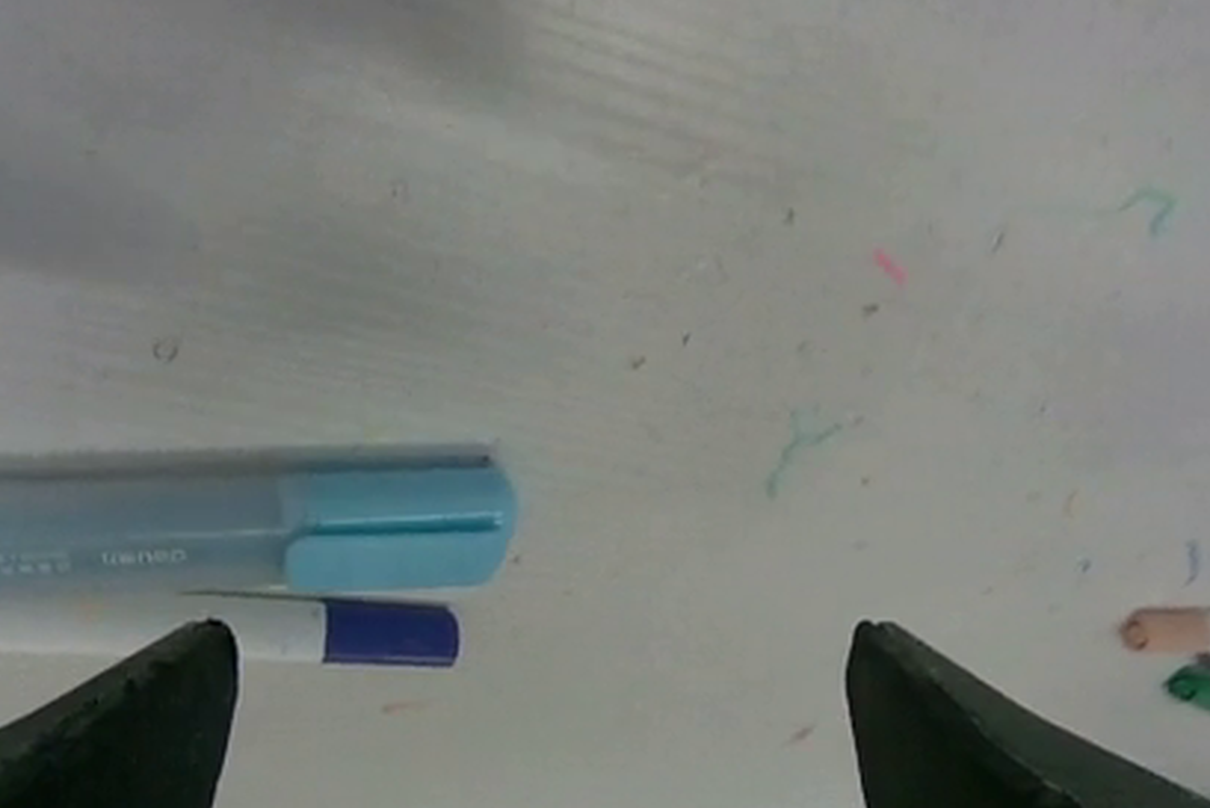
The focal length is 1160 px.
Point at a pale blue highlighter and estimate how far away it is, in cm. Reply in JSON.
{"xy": [315, 531], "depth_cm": 20.9}
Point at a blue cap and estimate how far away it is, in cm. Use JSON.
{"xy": [386, 531], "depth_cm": 21.4}
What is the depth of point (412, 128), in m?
0.180
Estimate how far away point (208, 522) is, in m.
0.205
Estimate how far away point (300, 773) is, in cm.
28.2
